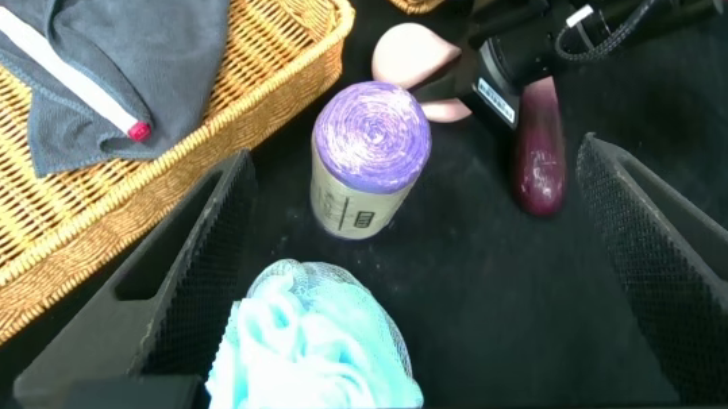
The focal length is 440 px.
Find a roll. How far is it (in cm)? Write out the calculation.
Position in the image: (372, 131)
Endpoints: (312, 158), (426, 161)
Apparent size = √((426 - 312)² + (161 - 158)²) = 114 px
Real size ≈ 6.1 cm
Distance from the camera = focal length · real size / apparent size = 440 · 6.1 / 114 = 23.5 cm
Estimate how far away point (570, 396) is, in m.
0.31
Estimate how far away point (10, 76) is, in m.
0.31
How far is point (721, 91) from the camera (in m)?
0.45
